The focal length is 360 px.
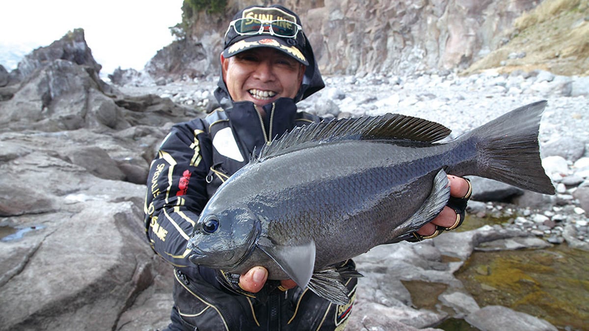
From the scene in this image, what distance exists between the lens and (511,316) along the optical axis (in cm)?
323

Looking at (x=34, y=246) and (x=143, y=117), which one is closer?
(x=34, y=246)

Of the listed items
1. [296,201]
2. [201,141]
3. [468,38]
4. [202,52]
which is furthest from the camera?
[202,52]

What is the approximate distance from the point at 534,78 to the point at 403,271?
878cm

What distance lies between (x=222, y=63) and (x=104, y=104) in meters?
8.36

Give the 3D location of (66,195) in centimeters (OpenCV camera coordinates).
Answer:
(-250, 33, 398)

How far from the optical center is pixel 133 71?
110 feet

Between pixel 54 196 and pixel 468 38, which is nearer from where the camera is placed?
pixel 54 196

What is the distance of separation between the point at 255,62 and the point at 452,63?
14986 mm

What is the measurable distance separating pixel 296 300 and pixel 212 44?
29.1 meters

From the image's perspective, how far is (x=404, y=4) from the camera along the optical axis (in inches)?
684

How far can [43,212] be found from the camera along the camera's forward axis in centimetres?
348

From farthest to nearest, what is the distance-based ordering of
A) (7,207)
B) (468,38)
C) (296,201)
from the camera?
(468,38)
(7,207)
(296,201)

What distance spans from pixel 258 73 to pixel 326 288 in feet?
4.47

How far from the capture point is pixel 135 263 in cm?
309

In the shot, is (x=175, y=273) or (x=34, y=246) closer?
(x=175, y=273)

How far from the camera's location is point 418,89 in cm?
1311

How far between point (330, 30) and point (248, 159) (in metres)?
20.8

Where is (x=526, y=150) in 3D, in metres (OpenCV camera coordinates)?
(1.01, -0.06, 1.57)

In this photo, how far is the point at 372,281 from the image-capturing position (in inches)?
151

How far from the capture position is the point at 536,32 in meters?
11.7

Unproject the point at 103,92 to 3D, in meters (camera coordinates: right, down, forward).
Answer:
(-5.69, -2.18, 10.76)

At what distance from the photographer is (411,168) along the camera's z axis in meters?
1.57
